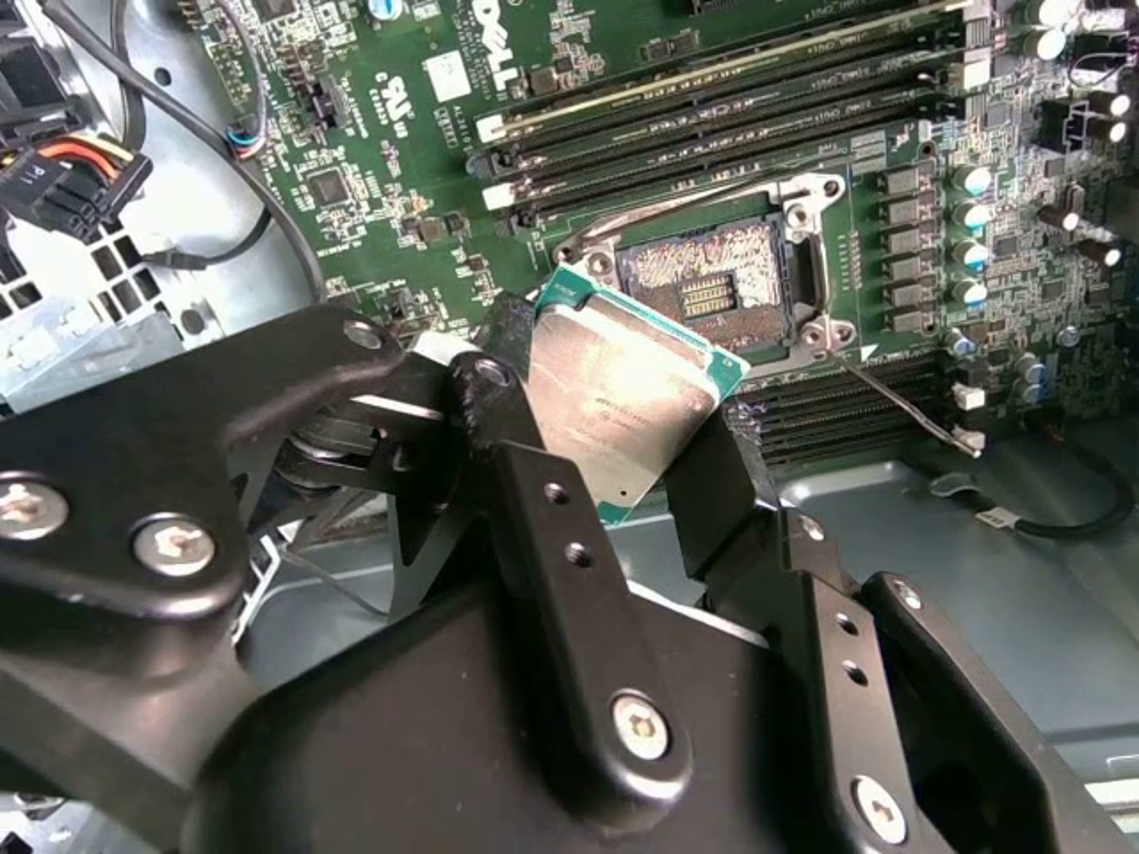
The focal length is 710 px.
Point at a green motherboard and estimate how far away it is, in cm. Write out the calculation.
Location: (872, 182)
Edge pixels: (303, 228), (1123, 228)
Size in pixels = 1123 − 303 = 820 px
Real size ≈ 28.5 cm
Distance = focal length × real size / size in pixels = 710 × 28.5 / 820 = 24.7 cm
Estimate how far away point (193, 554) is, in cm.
6.2
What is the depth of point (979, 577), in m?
0.24
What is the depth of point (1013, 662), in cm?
21.2
